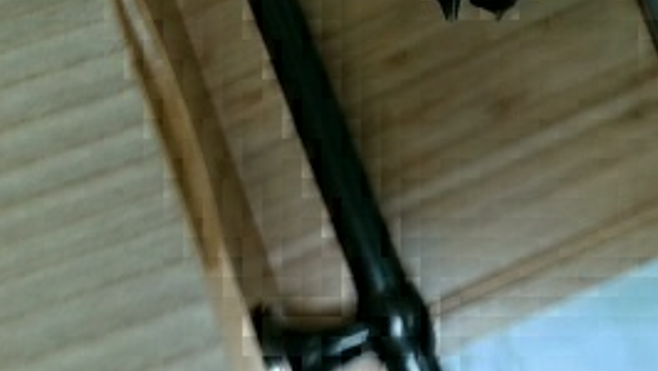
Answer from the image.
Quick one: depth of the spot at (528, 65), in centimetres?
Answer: about 38.7 centimetres
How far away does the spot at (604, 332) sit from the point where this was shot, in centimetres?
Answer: about 38.0 centimetres
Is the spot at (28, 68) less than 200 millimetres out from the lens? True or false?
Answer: false
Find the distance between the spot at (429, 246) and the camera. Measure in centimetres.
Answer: about 38.2 centimetres
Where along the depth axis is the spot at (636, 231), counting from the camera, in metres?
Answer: about 0.373 metres
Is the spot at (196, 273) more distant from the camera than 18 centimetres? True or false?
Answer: true
